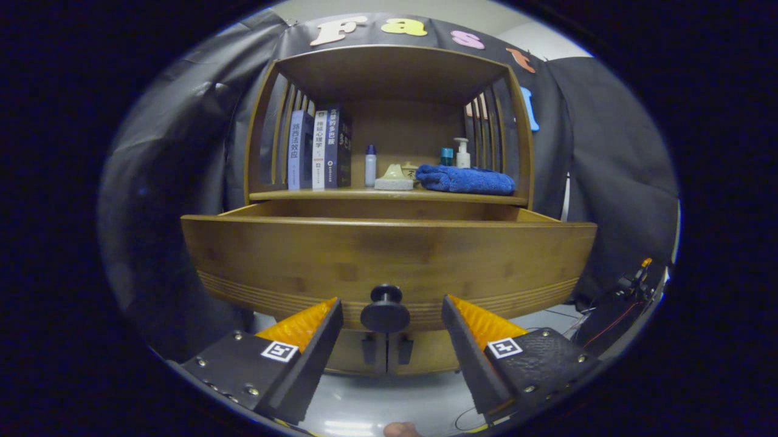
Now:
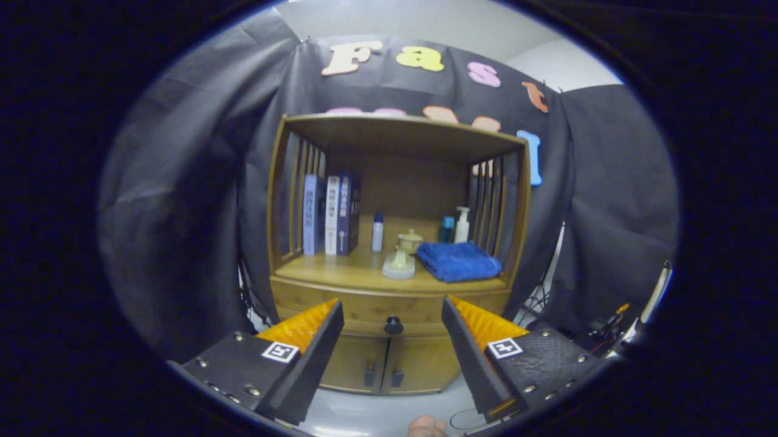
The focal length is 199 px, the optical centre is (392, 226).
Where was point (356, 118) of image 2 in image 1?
[343, 50]
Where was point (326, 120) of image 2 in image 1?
[314, 56]
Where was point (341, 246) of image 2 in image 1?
[330, 177]
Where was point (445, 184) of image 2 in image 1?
[439, 122]
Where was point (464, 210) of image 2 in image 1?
[463, 140]
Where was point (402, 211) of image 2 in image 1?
[396, 149]
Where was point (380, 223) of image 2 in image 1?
[373, 155]
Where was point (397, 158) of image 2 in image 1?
[388, 101]
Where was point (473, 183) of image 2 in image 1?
[469, 122]
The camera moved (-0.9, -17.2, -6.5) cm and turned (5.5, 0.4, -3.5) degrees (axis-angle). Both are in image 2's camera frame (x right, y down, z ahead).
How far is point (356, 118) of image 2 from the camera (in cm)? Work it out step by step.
In image 1: (343, 50)
Lens distortion: too large to triangulate
Depth by eye: about 34.3 cm
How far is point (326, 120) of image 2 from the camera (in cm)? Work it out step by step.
In image 1: (314, 56)
Lens distortion: too large to triangulate
Depth by eye: about 34.8 cm
